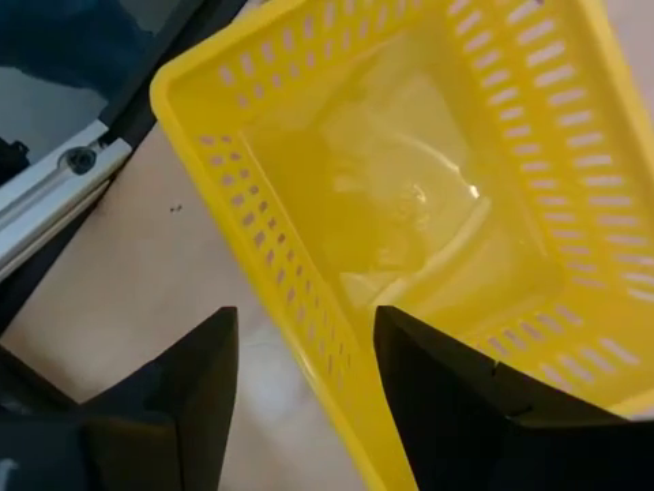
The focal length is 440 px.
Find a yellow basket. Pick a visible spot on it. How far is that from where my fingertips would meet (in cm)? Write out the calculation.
Where the fingertips would meet: at (305, 325), depth ≈ 10.9 cm
Yellow basket: at (412, 135), depth ≈ 17.5 cm
Forward = object depth - fingertip depth = 17.5 - 10.9 = 6.6 cm
Right of the fingertips ≈ 4.9 cm
Down from the fingertips ≈ -6.4 cm
Distance = √(forward² + right² + down²) = √(6.6² + 4.9² + (-6.4)²) = 10.4 cm
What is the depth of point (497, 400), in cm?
6.1
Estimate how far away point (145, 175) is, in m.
0.18
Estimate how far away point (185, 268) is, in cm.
18.9
